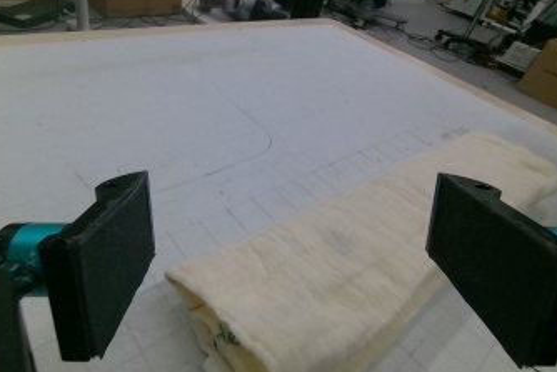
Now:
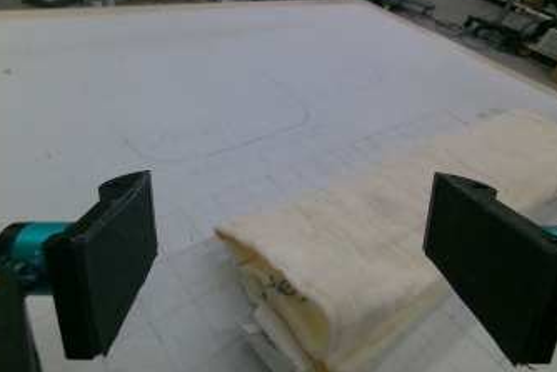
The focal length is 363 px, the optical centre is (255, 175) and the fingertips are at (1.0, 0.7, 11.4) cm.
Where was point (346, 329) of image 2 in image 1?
out of view
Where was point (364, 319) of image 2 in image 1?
[311, 371]
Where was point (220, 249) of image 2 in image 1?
[172, 293]
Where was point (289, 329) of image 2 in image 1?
out of view
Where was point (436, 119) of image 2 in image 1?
[399, 141]
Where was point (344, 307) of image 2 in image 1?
[289, 362]
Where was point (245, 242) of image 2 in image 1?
[193, 290]
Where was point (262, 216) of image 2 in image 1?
[214, 258]
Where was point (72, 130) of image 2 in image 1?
[22, 168]
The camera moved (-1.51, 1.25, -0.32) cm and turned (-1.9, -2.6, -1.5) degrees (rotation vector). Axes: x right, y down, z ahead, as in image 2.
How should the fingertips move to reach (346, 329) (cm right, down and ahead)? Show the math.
Same point in image 1: out of view, so can't triangulate
Depth ≈ 12.7 cm
Right of the camera = (x - centre x) × depth / focal length = (346 - 255) × 12.7 / 363 = 3.2 cm
Down from the camera = (y - centre y) × depth / focal length = (329 - 175) × 12.7 / 363 = 5.4 cm
From the fingertips = (right, down, depth) - fingertips = (3.2, 5.4, 12.7) - (1.0, 0.7, 11.4) = (2.2, 4.7, 1.3) cm
Would closing now pinch that exact spot? no
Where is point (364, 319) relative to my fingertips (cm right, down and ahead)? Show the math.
Same point in image 1: (311, 371)
Lens distortion: small
With the camera's turn undone = (311, 371) rotated by (1.9, 2.6, 1.5) degrees = (322, 359)
Disparity in x = 322 - 364 = -42 px
Pixels from centre = 322 - 255 = 67 px
Depth = (focal length × move right - pixels from centre × move ahead) / disparity = (363 × (-1.51) - 67 × (-0.32)) / (-42) = (-548.13 - (-21.44)) / (-42) = -526.69 / (-42) = 12.5 cm
Right of the camera = (x - centre x) × depth / focal length = (364 - 255) × 12.5 / 363 = 3.8 cm
Down from the camera = (y - centre y) × depth / focal length = (319 - 175) × 12.5 / 363 = 5.0 cm
From the fingertips = (right, down, depth) - fingertips = (3.8, 5.0, 12.5) - (1.0, 0.7, 11.4) = (2.8, 4.3, 1.1) cm
Would closing now pinch that exact spot? no
